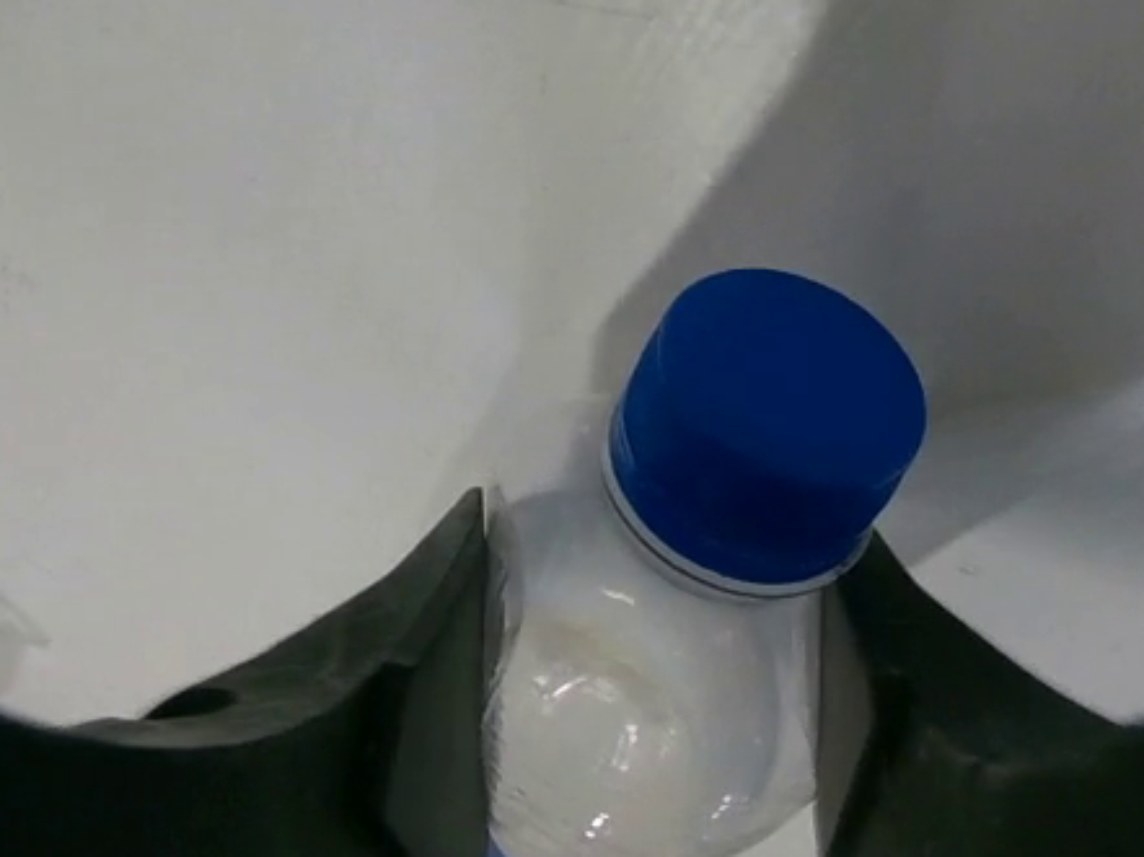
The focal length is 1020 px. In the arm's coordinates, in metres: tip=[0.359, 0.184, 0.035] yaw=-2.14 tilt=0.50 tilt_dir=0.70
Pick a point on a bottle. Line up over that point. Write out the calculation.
Bottle: pixel (671, 702)
Spot straight below the gripper: (666, 516)
Gap right in the picture ≈ 0.017 m
Gap up in the picture ≈ 0.006 m (measured parallel to the ground, though from here the point appears below the landing spot)
Picture right, in the arm's axes = (cos(yaw), sin(yaw)) = (cos(-2.14), sin(-2.14)) = (-0.539, -0.842)
Picture up, in the arm's axes = (-sin(yaw), cos(yaw)) = (0.842, -0.539)
Move = gap right × picture right + gap up × picture up = 0.017 × (-0.539, -0.842) + 0.006 × (0.842, -0.539) = (-0.004, -0.018) m
Goal = tip + move = (0.359, 0.184) + (-0.004, -0.018) = (0.355, 0.166) m
Distance to move = √((-0.004)² + (-0.018)²) = 0.018 m
Lined up before moving (within 0.02 m)? 0.018 < 0.02, so yes
